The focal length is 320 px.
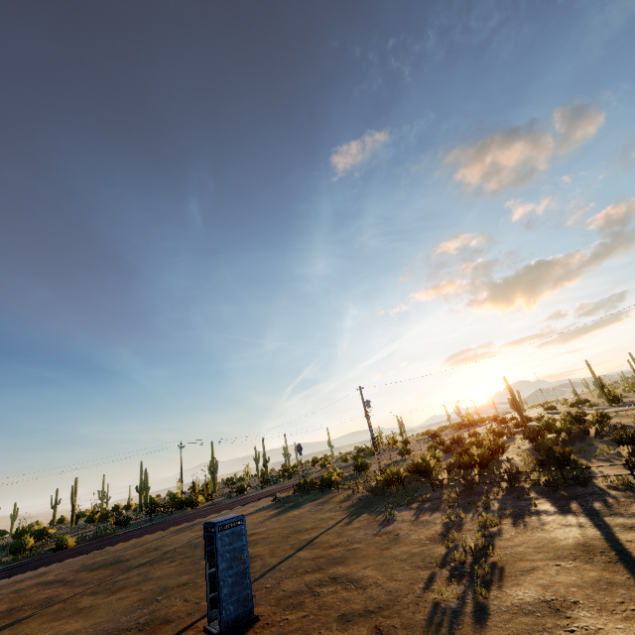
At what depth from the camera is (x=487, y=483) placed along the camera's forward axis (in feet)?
65.5

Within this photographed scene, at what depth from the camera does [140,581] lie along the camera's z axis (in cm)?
1550

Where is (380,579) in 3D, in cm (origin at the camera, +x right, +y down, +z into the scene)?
(200, 832, 1007)

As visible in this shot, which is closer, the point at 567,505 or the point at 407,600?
the point at 407,600

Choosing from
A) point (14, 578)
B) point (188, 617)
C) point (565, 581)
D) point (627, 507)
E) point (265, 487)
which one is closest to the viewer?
point (565, 581)

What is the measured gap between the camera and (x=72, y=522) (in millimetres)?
51625

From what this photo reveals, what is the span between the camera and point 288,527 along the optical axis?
19734 millimetres

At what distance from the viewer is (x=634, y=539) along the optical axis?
9.15 meters

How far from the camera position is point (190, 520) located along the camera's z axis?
30.0 meters

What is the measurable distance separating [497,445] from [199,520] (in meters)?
28.2

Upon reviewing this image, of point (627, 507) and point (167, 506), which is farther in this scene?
point (167, 506)

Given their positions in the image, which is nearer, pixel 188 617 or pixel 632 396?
pixel 188 617

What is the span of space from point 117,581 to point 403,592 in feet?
51.6

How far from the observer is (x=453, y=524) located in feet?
45.2

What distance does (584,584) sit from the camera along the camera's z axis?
752 cm

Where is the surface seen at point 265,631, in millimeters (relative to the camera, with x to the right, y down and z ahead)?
(-1392, 8392, 8484)

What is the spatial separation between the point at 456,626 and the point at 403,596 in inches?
82.1

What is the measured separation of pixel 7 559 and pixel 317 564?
128ft

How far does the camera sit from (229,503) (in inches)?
1467

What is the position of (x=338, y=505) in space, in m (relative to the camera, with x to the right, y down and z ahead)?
(1.55, 13.63, 23.02)

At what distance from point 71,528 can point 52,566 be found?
3852cm

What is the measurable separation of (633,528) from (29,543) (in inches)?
1830

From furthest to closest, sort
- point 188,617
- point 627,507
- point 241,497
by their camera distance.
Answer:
1. point 241,497
2. point 627,507
3. point 188,617
